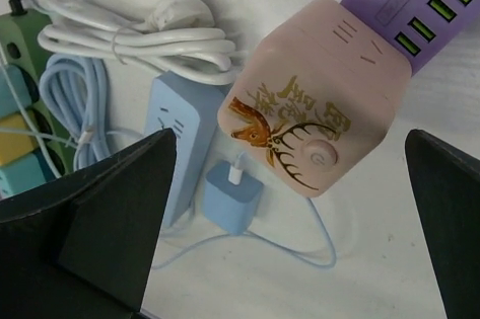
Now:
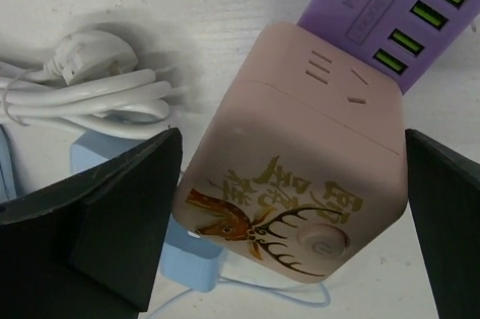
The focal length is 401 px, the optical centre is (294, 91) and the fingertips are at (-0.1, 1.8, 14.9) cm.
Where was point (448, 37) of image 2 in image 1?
[455, 30]
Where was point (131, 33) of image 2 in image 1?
[213, 1]
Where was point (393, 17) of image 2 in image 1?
[413, 7]
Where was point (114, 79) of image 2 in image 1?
[193, 30]
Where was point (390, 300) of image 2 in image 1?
[393, 278]
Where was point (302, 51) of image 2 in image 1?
[335, 18]
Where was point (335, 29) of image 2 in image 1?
[367, 11]
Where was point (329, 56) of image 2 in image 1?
[356, 27]
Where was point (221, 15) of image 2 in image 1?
out of view
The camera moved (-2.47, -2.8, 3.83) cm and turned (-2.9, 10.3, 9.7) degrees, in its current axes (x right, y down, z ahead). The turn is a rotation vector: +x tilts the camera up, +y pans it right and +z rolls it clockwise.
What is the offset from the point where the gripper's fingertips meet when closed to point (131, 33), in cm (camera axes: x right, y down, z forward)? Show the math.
Same point in image 1: (213, 1)
Lens distortion: small
With the camera's turn undone = (213, 1) rotated by (2.9, -10.3, -9.7) degrees = (116, -4)
Parallax in y = -4 − 33 = -37 px
Pixels from centre = -4 − 91 = -95 px
Depth = (focal length × move down − pixels from centre × move ahead) ÷ parallax = (401 × (-2.8) − (-95) × 3.83) ÷ (-37) = (-1122.8 − (-363.85)) ÷ (-37) = -758.95 ÷ (-37) = 20.5 cm
Right of the camera = (x − centre x) × depth ÷ focal length = (131 − 294) × 20.5 ÷ 401 = -8.3 cm
Down from the camera = (y − centre y) × depth ÷ focal length = (33 − 91) × 20.5 ÷ 401 = -3.0 cm
Offset = (right, down, depth) − fingertips = (-8.3, -3.0, 20.5) − (-0.1, 1.8, 14.9) = (-8.2, -4.8, 5.6) cm
Would the fingertips close on that exact spot? no
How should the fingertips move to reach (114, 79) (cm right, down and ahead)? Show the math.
Same point in image 1: (193, 30)
Lens distortion: small
With the camera's turn undone = (193, 30) rotated by (2.9, -10.3, -9.7) degrees = (99, 30)
Parallax in y = 30 − 79 = -49 px
Pixels from centre = 30 − 91 = -61 px
Depth = (focal length × move down − pixels from centre × move ahead) ÷ parallax = (401 × (-2.8) − (-61) × 3.83) ÷ (-49) = (-1122.8 − (-233.63)) ÷ (-49) = -889.17 ÷ (-49) = 18.1 cm
Right of the camera = (x − centre x) × depth ÷ focal length = (114 − 294) × 18.1 ÷ 401 = -8.1 cm
Down from the camera = (y − centre y) × depth ÷ focal length = (79 − 91) × 18.1 ÷ 401 = -0.5 cm
Offset = (right, down, depth) − fingertips = (-8.1, -0.5, 18.1) − (-0.1, 1.8, 14.9) = (-8.0, -2.3, 3.2) cm
Would the fingertips close on that exact spot? no
